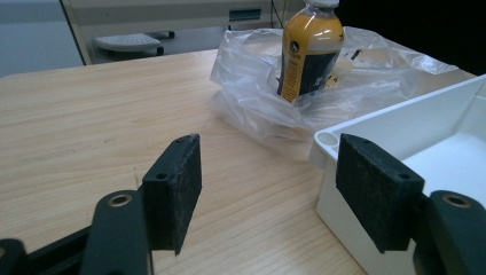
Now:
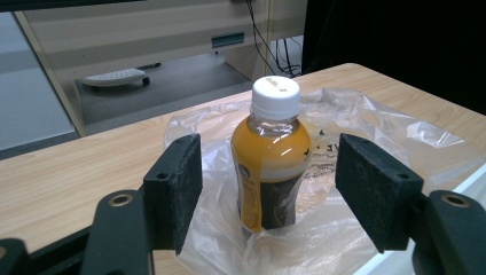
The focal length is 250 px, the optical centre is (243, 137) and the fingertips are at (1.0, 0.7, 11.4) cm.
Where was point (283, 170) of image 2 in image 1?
[324, 45]
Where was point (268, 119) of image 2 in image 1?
[319, 3]
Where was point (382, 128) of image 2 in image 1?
[391, 64]
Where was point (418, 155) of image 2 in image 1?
[420, 82]
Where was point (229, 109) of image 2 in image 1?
[269, 33]
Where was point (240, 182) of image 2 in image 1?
[285, 63]
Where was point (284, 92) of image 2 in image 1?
out of view
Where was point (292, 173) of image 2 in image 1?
[330, 48]
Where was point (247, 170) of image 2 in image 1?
[297, 44]
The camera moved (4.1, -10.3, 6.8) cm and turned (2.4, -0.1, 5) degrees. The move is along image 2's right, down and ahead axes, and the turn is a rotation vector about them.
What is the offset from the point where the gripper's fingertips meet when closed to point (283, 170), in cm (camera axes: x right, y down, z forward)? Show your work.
In image 1: (324, 45)
Lens distortion: small
Without the rotation = (324, 45) rotated by (-2.4, 0.1, -5) degrees = (316, 50)
Parallax in y = 50 − 170 = -120 px
Pixels from centre = 50 − 137 = -87 px
Depth = (focal length × move down − pixels from centre × move ahead) ÷ parallax = (250 × (-10.3) − (-87) × 6.8) ÷ (-120) = (-2575 − (-591.6)) ÷ (-120) = -1983.4 ÷ (-120) = 16.5 cm
Right of the camera = (x − centre x) × depth ÷ focal length = (283 − 243) × 16.5 ÷ 250 = 2.6 cm
Down from the camera = (y − centre y) × depth ÷ focal length = (170 − 137) × 16.5 ÷ 250 = 2.2 cm
Offset = (right, down, depth) − fingertips = (2.6, 2.2, 16.5) − (1.0, 0.7, 11.4) = (1.6, 1.5, 5.1) cm
Would the fingertips close on that exact spot? no
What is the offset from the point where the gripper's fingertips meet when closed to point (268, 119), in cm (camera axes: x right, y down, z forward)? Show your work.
In image 1: (319, 3)
Lens distortion: small
Without the rotation = (319, 3) rotated by (-2.4, 0.1, -5) degrees = (307, 10)
Parallax in y = 10 − 119 = -109 px
Pixels from centre = 10 − 137 = -127 px
Depth = (focal length × move down − pixels from centre × move ahead) ÷ parallax = (250 × (-10.3) − (-127) × 6.8) ÷ (-109) = (-2575 − (-863.6)) ÷ (-109) = -1711.4 ÷ (-109) = 15.7 cm
Right of the camera = (x − centre x) × depth ÷ focal length = (268 − 243) × 15.7 ÷ 250 = 1.6 cm
Down from the camera = (y − centre y) × depth ÷ focal length = (119 − 137) × 15.7 ÷ 250 = -1.1 cm
Offset = (right, down, depth) − fingertips = (1.6, -1.1, 15.7) − (1.0, 0.7, 11.4) = (0.6, -1.8, 4.3) cm
Would the fingertips close on that exact spot? no
